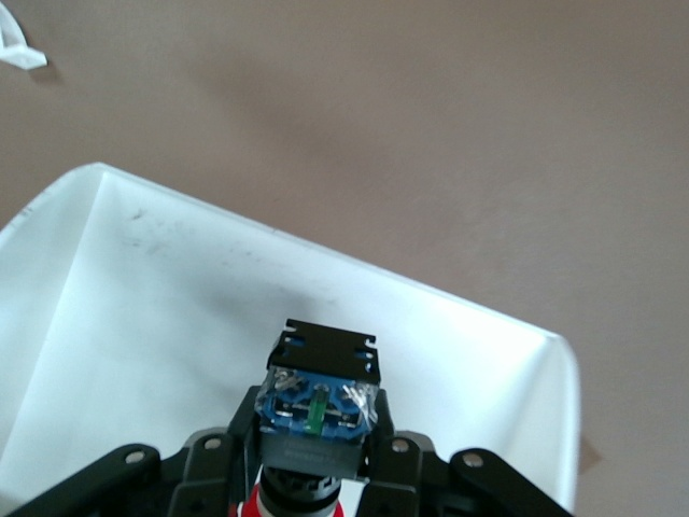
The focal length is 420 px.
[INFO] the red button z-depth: 13.0 cm.
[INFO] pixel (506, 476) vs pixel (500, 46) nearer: Pixel (506, 476).
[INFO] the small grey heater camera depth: No small grey heater visible.
